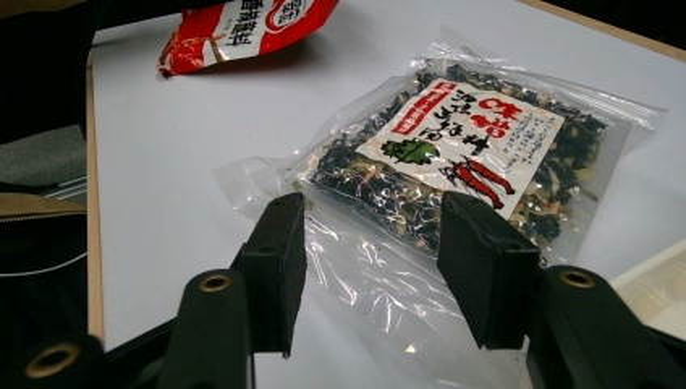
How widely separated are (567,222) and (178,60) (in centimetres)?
36.2

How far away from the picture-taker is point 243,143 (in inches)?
10.90

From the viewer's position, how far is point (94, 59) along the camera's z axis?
0.393 metres

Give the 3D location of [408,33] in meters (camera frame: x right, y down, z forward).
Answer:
(0.076, -0.184, 0.401)

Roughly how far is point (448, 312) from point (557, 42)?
34.5 centimetres

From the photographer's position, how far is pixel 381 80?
0.332 meters

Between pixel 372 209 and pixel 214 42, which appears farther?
pixel 214 42

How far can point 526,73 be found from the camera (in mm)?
304

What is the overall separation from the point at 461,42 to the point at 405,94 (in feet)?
0.374

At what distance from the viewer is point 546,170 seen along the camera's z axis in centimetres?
21.2

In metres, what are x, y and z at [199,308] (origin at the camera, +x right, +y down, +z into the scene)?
(-0.025, 0.020, 0.061)

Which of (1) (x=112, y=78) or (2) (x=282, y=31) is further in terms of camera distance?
(1) (x=112, y=78)

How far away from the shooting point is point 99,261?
0.689 feet

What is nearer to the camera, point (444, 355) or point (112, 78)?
point (444, 355)

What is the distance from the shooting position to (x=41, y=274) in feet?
0.990

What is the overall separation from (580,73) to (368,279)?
0.299m

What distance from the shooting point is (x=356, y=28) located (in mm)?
416
